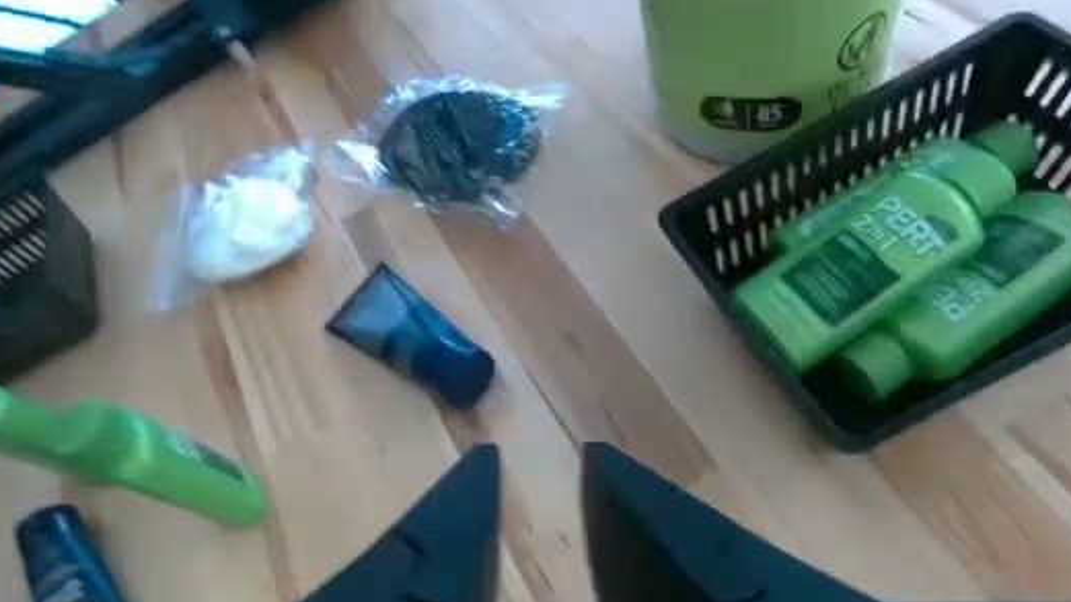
Q: Does the dark tube seen at (387, 321) have a width larger than 1 cm?
A: Yes
Q: On screen, must the white packet seen at (241, 218) move down or up to reach the dark tube seen at (387, 321)?
A: down
